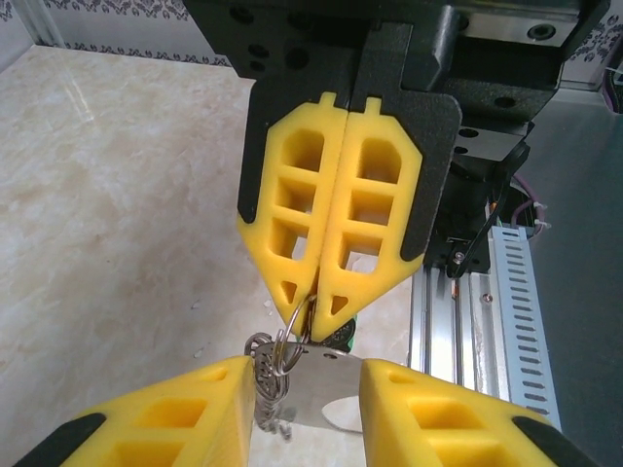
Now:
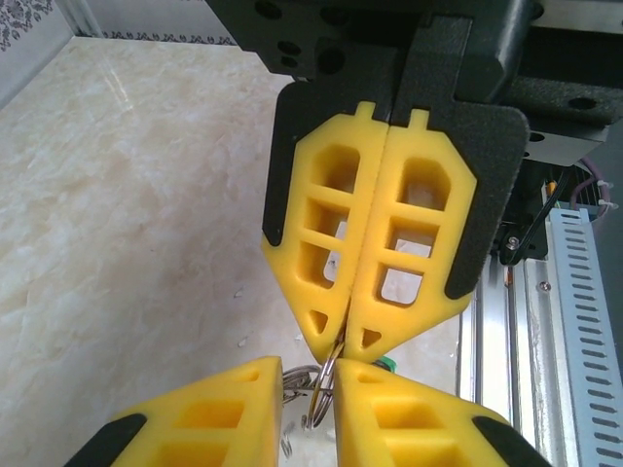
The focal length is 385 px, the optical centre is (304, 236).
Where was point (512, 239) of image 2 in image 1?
[458, 254]
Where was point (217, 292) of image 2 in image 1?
[174, 303]
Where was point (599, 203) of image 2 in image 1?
[535, 223]
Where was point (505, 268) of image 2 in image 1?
[452, 281]
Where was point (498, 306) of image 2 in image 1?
[446, 318]
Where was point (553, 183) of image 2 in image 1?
[495, 202]
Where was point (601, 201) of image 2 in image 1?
[536, 221]
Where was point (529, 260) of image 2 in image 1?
[473, 274]
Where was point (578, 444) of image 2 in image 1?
hidden
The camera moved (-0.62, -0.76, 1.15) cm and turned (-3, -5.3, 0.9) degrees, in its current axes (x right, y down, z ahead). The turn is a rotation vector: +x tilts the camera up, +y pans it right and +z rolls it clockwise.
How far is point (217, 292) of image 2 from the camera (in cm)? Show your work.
In image 1: (174, 303)
Lens distortion: small
Without the rotation = (174, 303) rotated by (3, 5.3, -0.9) degrees = (214, 283)
Disparity in y = 283 - 292 = -9 px, too small to triangulate
Depth ≈ 39.4 cm
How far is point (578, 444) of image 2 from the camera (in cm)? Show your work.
In image 1: hidden, so can't triangulate
Depth ≈ 29.5 cm
